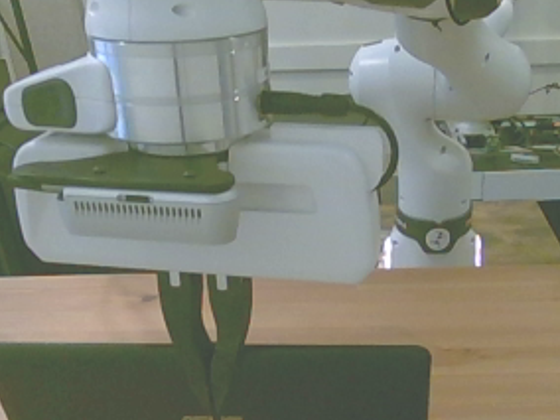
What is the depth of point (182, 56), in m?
0.341
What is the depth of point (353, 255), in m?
0.394
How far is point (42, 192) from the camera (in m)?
0.416
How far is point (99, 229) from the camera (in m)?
0.420
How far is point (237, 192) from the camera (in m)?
0.394
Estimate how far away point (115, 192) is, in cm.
41.0
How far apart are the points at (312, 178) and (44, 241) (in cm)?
16.1
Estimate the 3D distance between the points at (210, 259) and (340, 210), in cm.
7.8
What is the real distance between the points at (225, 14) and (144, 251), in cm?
13.5
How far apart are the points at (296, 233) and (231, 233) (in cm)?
3.5
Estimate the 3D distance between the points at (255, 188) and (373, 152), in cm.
6.2
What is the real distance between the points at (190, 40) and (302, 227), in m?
0.103
